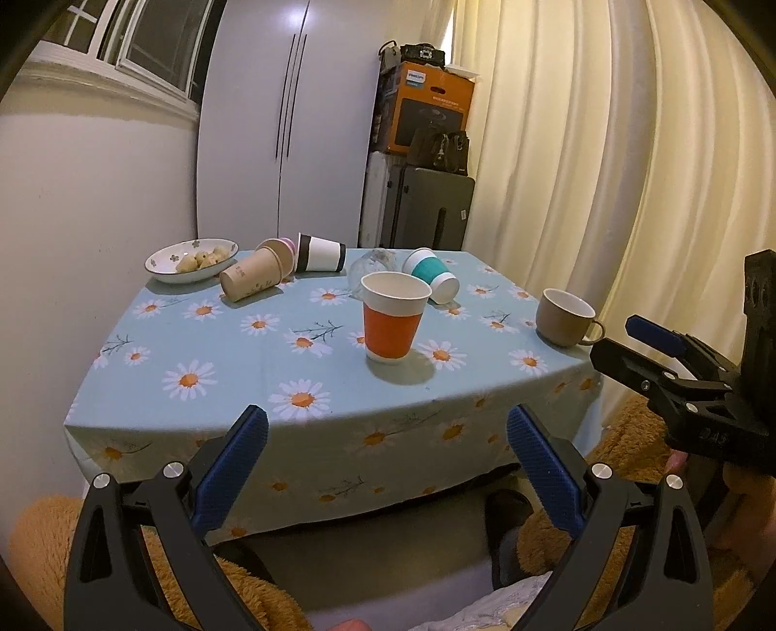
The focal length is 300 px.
Input: After a 180-degree roll of the camera about its lens axis, is the tan mug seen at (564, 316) pictured to the left or right of the orange cup seen at (392, 329)? Answer in JSON.
Output: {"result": "left"}
Input: If the robot grabbed the orange cup seen at (392, 329) when it meant to grab the tan mug, did it err to the right or left? Answer in JSON.
Output: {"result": "left"}
Input: Does dragging the white bowl seen at (163, 261) rightward take it away from the middle of the image? Answer in JSON.
Output: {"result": "no"}
Input: To shove the white bowl seen at (163, 261) toward the middle of the image, which side of it do you press on, left or right? Answer in JSON.
Output: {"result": "left"}
